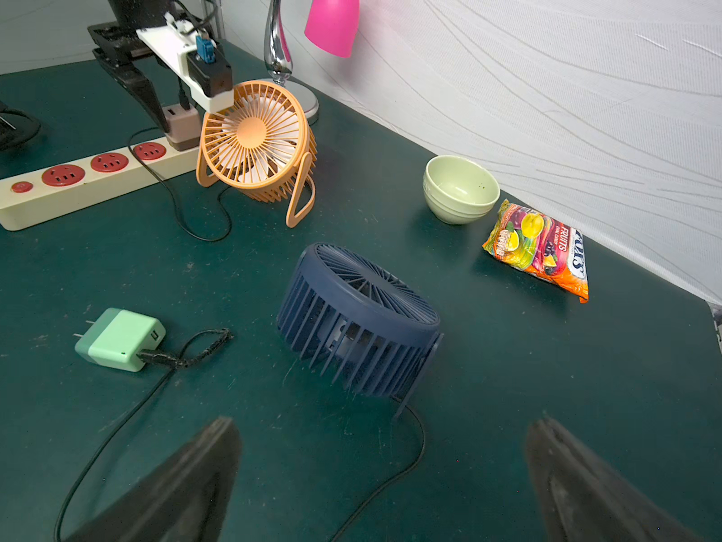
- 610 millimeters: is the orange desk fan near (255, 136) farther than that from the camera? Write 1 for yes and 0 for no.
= 0
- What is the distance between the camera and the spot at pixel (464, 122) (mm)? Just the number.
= 562
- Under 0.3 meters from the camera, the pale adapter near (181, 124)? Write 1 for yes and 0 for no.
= 0
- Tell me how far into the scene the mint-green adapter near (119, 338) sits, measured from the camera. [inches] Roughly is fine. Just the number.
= 11
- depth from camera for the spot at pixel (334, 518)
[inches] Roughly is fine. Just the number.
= 10
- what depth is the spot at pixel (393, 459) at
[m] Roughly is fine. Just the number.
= 0.27
